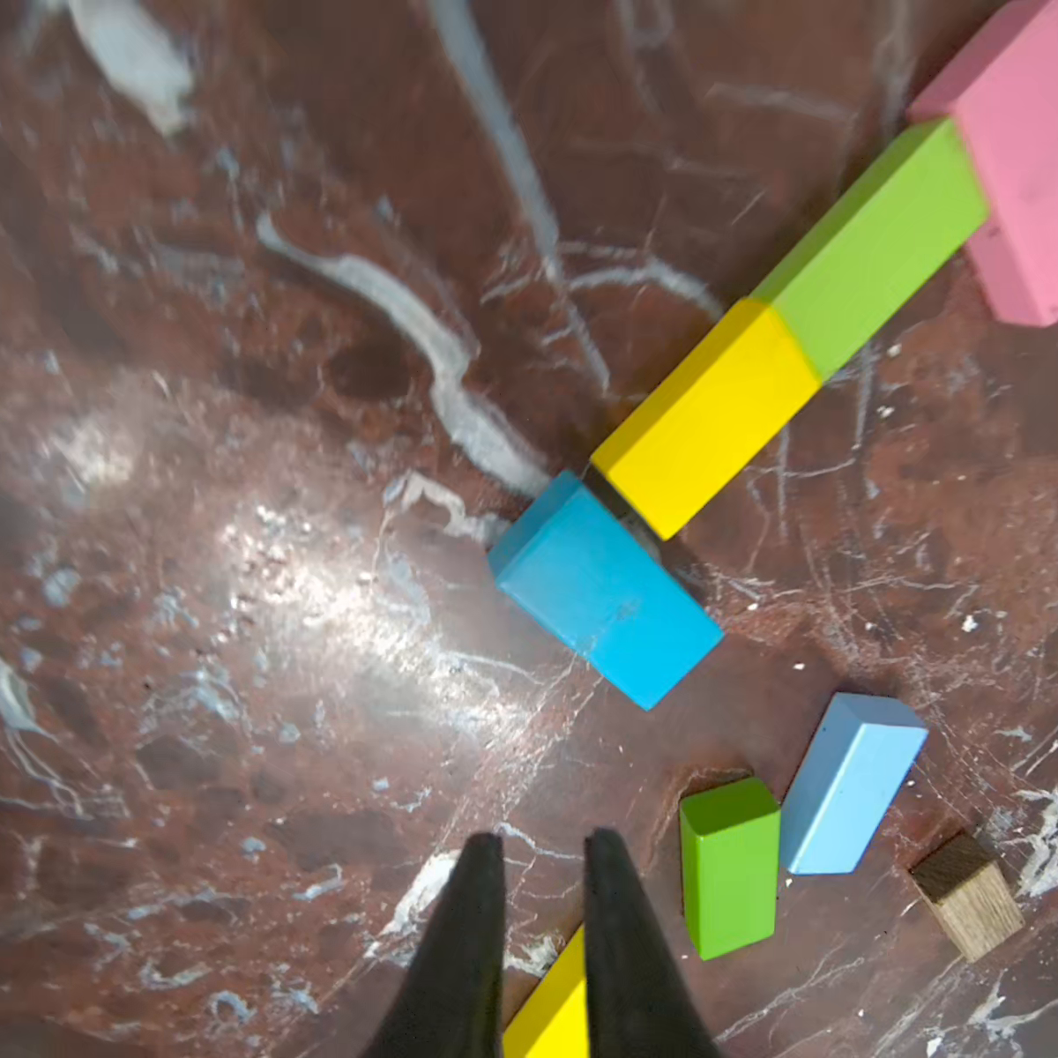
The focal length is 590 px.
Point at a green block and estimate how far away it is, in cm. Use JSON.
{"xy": [910, 211], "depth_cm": 12.9}
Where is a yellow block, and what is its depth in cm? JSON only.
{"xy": [745, 380], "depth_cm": 13.4}
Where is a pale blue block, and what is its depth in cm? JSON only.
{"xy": [868, 740], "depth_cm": 18.7}
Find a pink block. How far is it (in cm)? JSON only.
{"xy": [1021, 93], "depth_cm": 12.3}
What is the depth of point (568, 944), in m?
0.211
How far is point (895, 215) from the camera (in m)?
0.128
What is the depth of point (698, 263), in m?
0.135
